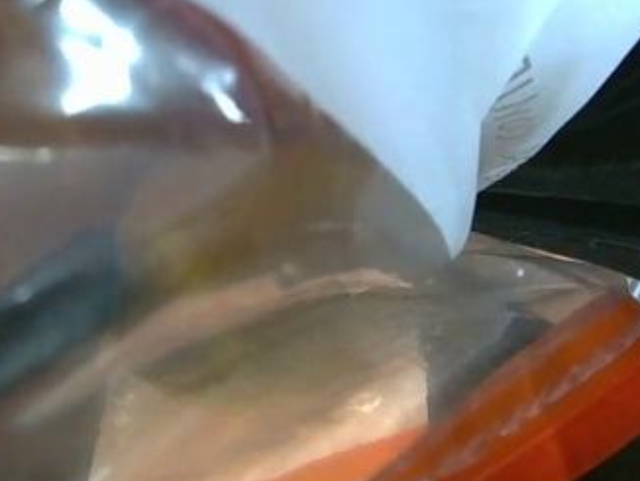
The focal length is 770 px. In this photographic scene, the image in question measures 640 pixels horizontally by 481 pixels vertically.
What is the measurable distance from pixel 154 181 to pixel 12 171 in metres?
0.026

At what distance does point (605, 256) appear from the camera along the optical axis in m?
0.131

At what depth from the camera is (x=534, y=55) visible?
0.097 metres

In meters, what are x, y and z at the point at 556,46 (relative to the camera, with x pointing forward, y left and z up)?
(0.097, -0.030, 0.025)

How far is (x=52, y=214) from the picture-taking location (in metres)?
0.139

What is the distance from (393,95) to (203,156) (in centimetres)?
5.7

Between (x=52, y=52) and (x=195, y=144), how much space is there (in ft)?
0.102

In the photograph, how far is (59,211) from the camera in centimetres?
14.0

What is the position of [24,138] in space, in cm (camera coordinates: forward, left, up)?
(13.6, 5.4, 1.9)

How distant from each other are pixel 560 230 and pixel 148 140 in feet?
0.246

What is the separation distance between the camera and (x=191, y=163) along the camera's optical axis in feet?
0.466

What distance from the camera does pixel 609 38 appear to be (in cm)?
9.9

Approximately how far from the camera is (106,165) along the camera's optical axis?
14.1 cm

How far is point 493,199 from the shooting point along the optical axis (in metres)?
0.142

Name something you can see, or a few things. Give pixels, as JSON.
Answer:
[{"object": "bag", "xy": [122, 273]}]
